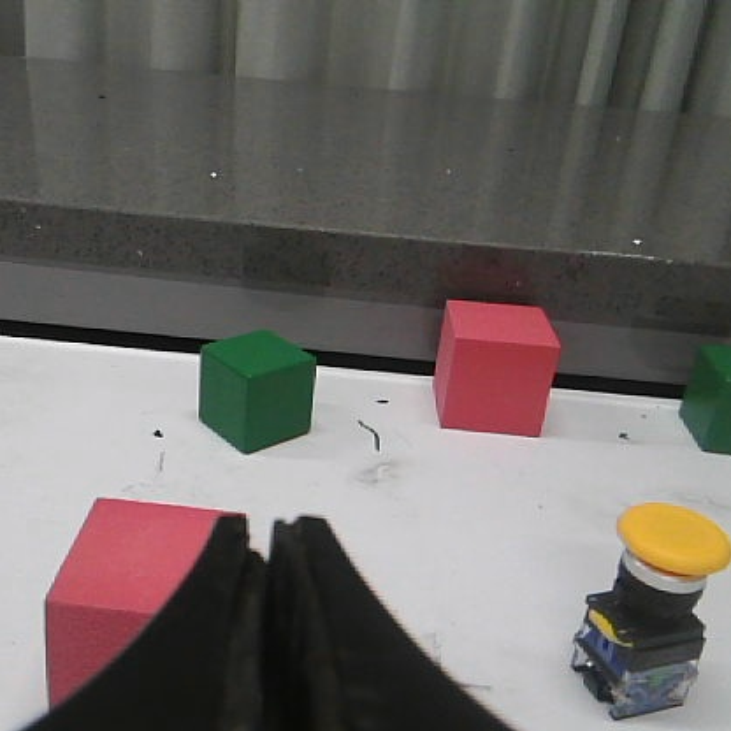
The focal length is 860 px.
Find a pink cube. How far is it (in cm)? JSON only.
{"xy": [499, 350], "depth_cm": 48.9}
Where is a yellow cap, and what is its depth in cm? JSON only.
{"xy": [675, 540], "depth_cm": 30.3}
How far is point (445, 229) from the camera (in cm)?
56.0
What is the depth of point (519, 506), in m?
0.45
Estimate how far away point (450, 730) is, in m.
0.07
